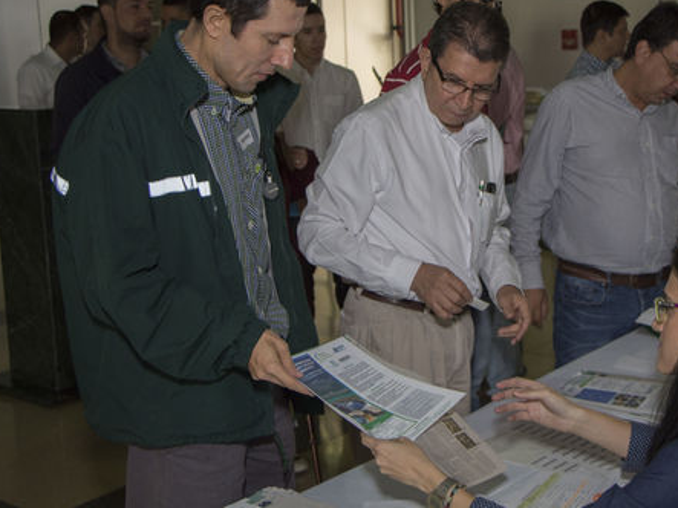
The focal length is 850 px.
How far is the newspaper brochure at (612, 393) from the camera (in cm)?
220.1
